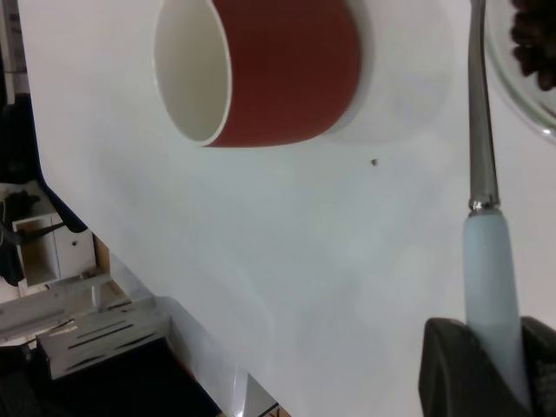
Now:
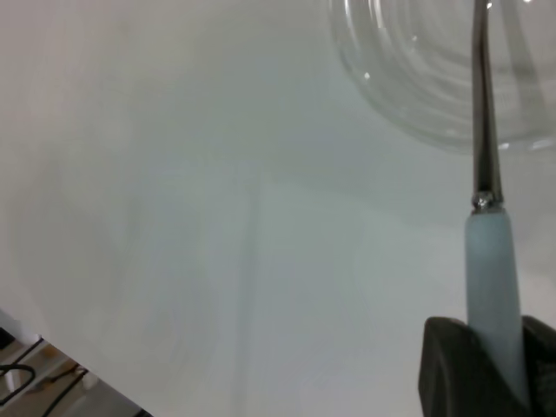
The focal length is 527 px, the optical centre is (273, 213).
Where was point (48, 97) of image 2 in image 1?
[355, 236]
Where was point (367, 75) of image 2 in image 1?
out of view
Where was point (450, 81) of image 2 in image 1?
out of view
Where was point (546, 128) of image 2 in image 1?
out of view
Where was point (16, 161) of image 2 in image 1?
[315, 278]
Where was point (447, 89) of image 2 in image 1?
out of view
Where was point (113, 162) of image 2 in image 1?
[402, 293]
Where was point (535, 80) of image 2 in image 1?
out of view
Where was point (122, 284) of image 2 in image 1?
[388, 394]
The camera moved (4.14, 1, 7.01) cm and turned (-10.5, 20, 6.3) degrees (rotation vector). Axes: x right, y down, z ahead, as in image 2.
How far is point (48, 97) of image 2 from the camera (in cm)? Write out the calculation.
In image 1: (355, 236)
Lens distortion: small
Corrected for the turn = (355, 236) rotated by (10.5, -20, -6.3) degrees = (165, 139)
Shift in x = 165 - 48 = 117 px
Pixels from centre = 165 - 273 = -108 px
Depth = (focal length · move right - pixels from centre · move ahead) / shift = (527 · 4.14 - (-108) · 7.01) / 117 = (2181.78 - (-757.08)) / 117 = 2938.86 / 117 = 25.1 cm
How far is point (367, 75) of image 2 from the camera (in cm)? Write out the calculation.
In image 1: out of view, so can't triangulate
Estimated depth ≈ 17.1 cm
